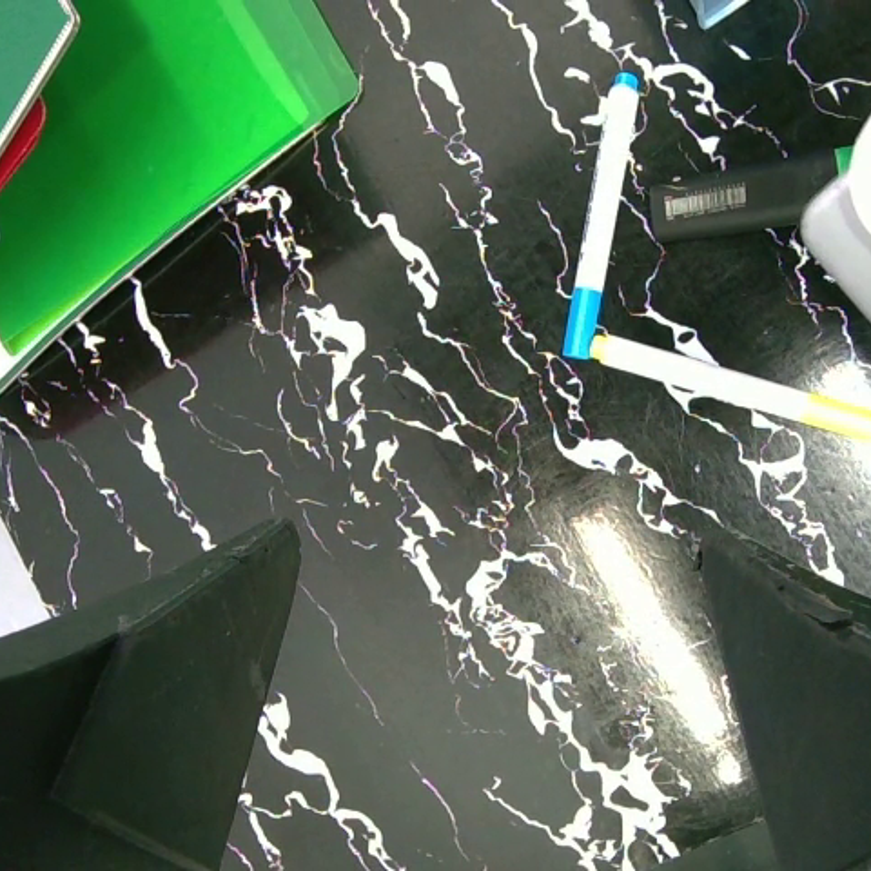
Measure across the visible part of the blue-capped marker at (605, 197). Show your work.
Actual span: about 12.3 cm
Edges: (577, 359), (628, 73)
Span in the image = sqrt((628 - 577)^2 + (359 - 73)^2) = 291 px
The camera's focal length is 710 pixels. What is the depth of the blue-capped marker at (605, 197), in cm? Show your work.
Depth = focal length * actual span / span in the image = 710 * 12.3 / 291 = 30.0 cm
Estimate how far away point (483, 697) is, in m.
0.339
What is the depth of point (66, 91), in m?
0.370
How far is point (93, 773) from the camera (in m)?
0.076
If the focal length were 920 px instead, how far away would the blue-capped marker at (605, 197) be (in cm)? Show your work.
Depth = focal length * actual span / span in the image = 920 * 12.3 / 291 = 38.9 cm
